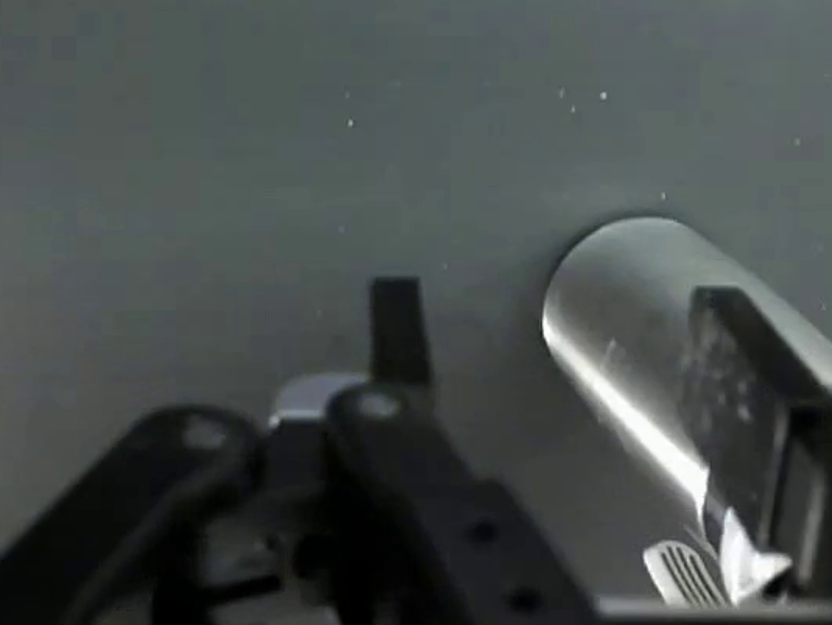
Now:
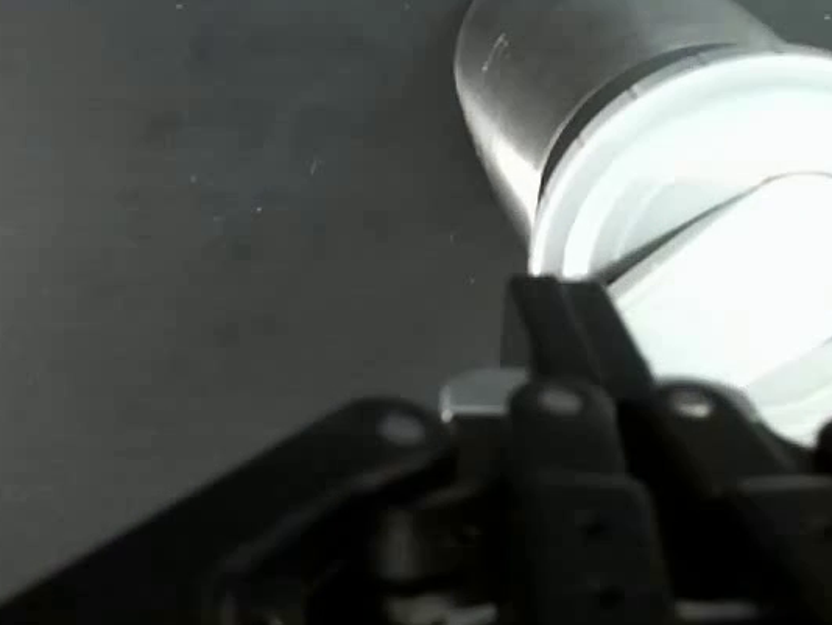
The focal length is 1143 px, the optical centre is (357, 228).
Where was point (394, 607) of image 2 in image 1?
on the gripper
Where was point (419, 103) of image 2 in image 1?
[515, 356]
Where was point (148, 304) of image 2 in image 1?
hidden
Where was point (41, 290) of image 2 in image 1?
hidden
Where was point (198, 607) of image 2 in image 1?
on the gripper
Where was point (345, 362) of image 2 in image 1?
hidden
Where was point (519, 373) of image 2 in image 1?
on the gripper
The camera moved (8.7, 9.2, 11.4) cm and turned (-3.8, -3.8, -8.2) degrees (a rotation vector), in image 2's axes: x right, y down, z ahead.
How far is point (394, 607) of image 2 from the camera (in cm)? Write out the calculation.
Match in image 1: it moves with the camera, so can't triangulate
Estimated depth ≈ 12.4 cm
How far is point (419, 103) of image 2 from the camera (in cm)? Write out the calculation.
Match in image 1: (515, 356)
Lens distortion: small
Without the rotation = (515, 356) rotated by (3.8, 3.8, 8.2) degrees = (577, 308)
Parallax in y = 308 - 103 = 205 px
Pixels from centre = 308 - 228 = 80 px
Depth = (focal length * move down - pixels from centre * move ahead) / parallax = (1143 * 9.2 - 80 * 11.4) / 205 = (10515.6 - 912) / 205 = 9603.6 / 205 = 46.8 cm
